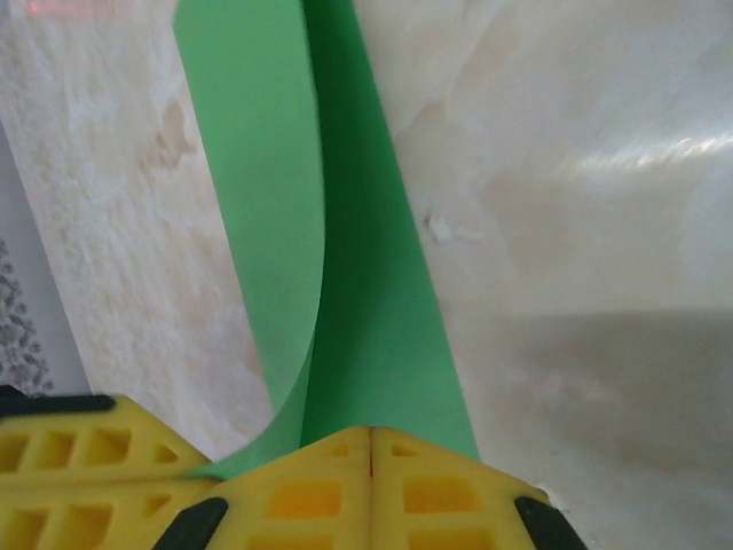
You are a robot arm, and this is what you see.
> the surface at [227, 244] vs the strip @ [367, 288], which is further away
the surface at [227, 244]
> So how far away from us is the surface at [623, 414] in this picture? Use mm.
93mm
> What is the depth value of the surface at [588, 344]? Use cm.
9.5cm
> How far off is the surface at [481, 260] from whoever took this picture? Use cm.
10.9cm
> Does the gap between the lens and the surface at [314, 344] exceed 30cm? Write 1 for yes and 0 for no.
0
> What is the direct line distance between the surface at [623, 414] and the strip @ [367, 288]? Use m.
0.075m
